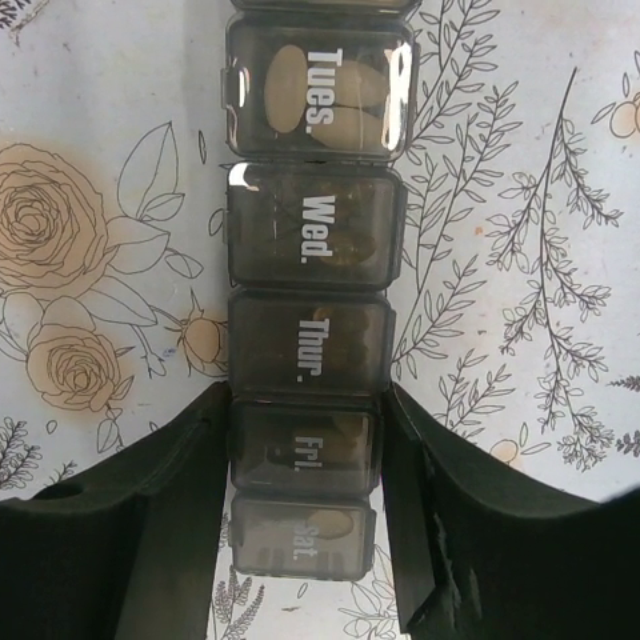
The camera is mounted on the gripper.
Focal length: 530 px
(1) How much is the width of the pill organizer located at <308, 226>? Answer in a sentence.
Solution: The width across the pill organizer located at <308, 226> works out to 2.7cm.
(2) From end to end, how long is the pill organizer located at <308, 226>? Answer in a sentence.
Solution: The longest measurement of the pill organizer located at <308, 226> is around 3.9cm.
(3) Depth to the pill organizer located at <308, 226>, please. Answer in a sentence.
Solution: The pill organizer located at <308, 226> has a depth from the camera of 11.5cm.
